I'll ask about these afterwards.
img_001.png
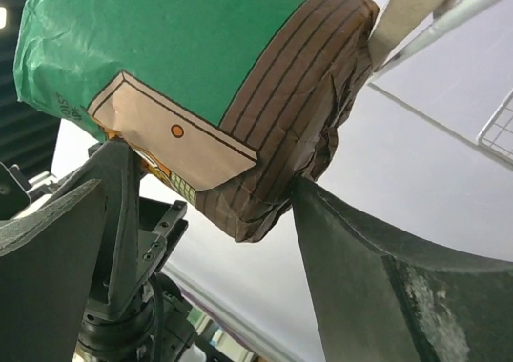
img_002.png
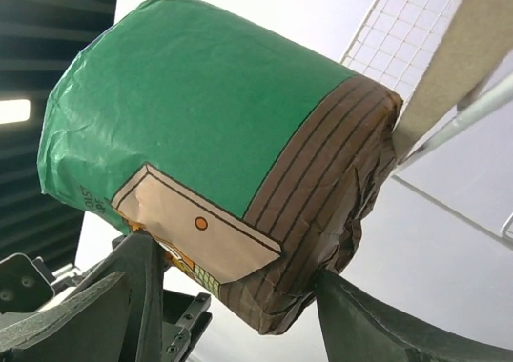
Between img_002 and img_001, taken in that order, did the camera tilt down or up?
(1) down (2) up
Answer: (1)
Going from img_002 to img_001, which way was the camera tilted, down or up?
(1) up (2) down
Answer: (2)
